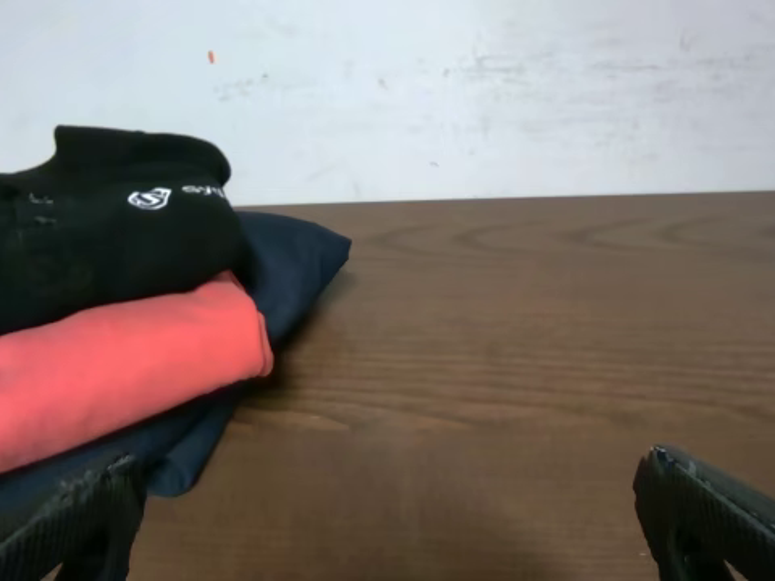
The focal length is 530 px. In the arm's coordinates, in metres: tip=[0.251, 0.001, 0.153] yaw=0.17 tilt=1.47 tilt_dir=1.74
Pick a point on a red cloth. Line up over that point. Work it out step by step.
Red cloth: pixel (70, 378)
Going straight down, the gripper lands: below the image
Gap right in the image ~ -0.151 m
Gap up in the image ~ 0.122 m
Image right, in the arm's axes = (cos(yaw), sin(yaw)) = (cos(0.17), sin(0.17)) = (0.986, 0.169)
Image up, in the arm's axes = (-sin(yaw), cos(yaw)) = (-0.169, 0.986)
Move = gap right * image right + gap up * image up = -0.151 * (0.986, 0.169) + 0.122 * (-0.169, 0.986) = (-0.170, 0.095) m
New position = tip + move = (0.251, 0.001) + (-0.170, 0.095) = (0.081, 0.096) m
Length of the move = sqrt((-0.170)**2 + 0.095**2) = 0.195 m
Lined up before moving (within 0.02 m)? 0.195 >= 0.02, so no
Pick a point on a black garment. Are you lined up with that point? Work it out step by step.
Black garment: pixel (99, 228)
Going straight down, the gripper lands: below the image
Gap right in the image ~ -0.158 m
Gap up in the image ~ 0.193 m
Image right, in the arm's axes = (cos(yaw), sin(yaw)) = (cos(0.17), sin(0.17)) = (0.986, 0.169)
Image up, in the arm's axes = (-sin(yaw), cos(yaw)) = (-0.169, 0.986)
Move = gap right * image right + gap up * image up = -0.158 * (0.986, 0.169) + 0.193 * (-0.169, 0.986) = (-0.188, 0.164) m
New position = tip + move = (0.251, 0.001) + (-0.188, 0.164) = (0.063, 0.165) m
Length of the move = sqrt((-0.188)**2 + 0.164**2) = 0.249 m
Lined up (within 0.02 m)? 0.249 >= 0.02, so no
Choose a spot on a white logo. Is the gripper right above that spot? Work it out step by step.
White logo: pixel (149, 200)
Going straight down, the gripper lands: below the image
Gap right in the image ~ -0.138 m
Gap up in the image ~ 0.217 m
Image right, in the arm's axes = (cos(yaw), sin(yaw)) = (cos(0.17), sin(0.17)) = (0.986, 0.169)
Image up, in the arm's axes = (-sin(yaw), cos(yaw)) = (-0.169, 0.986)
Move = gap right * image right + gap up * image up = -0.138 * (0.986, 0.169) + 0.217 * (-0.169, 0.986) = (-0.173, 0.191) m
New position = tip + move = (0.251, 0.001) + (-0.173, 0.191) = (0.078, 0.192) m
Length of the move = sqrt((-0.173)**2 + 0.191**2) = 0.258 m
Lined up (within 0.02 m)? 0.258 >= 0.02, so no
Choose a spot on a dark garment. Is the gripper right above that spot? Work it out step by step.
Dark garment: pixel (299, 252)
Going straight down, the gripper lands: below the image
Gap right in the image ~ -0.070 m
Gap up in the image ~ 0.284 m
Image right, in the arm's axes = (cos(yaw), sin(yaw)) = (cos(0.17), sin(0.17)) = (0.986, 0.169)
Image up, in the arm's axes = (-sin(yaw), cos(yaw)) = (-0.169, 0.986)
Move = gap right * image right + gap up * image up = -0.070 * (0.986, 0.169) + 0.284 * (-0.169, 0.986) = (-0.117, 0.268) m
New position = tip + move = (0.251, 0.001) + (-0.117, 0.268) = (0.134, 0.269) m
Length of the move = sqrt((-0.117)**2 + 0.268**2) = 0.292 m
Lined up (within 0.02 m)? 0.292 >= 0.02, so no
